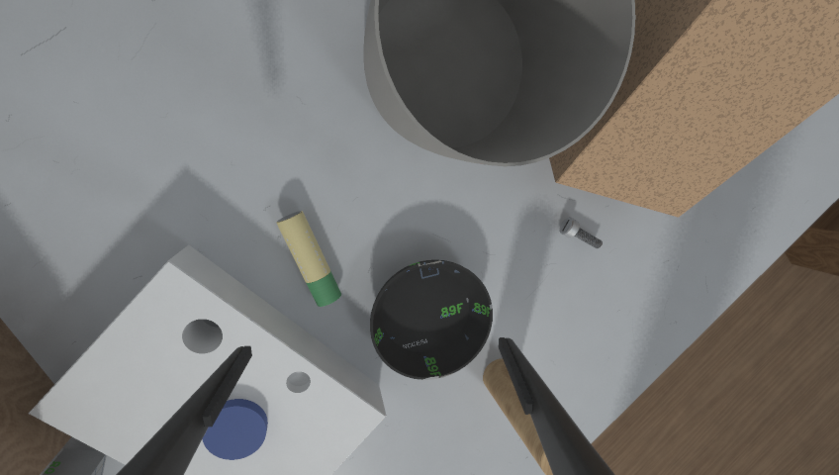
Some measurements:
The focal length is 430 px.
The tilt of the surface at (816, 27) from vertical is 48 deg.
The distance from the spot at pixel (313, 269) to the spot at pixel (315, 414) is 0.07m.
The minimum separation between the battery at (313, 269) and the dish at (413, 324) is 0.02m.
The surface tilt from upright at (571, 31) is 3 deg.
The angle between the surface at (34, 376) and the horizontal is 90 deg.
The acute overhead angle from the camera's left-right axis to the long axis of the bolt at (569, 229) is 29 deg.
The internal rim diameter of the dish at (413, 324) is 0.07m.
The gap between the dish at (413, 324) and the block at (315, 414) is 0.02m.
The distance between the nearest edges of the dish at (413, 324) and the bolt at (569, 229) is 0.06m.
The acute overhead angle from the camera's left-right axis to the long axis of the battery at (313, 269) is 69 deg.
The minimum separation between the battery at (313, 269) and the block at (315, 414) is 0.02m.
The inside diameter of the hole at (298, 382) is 0.01m.
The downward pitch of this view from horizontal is 72 deg.
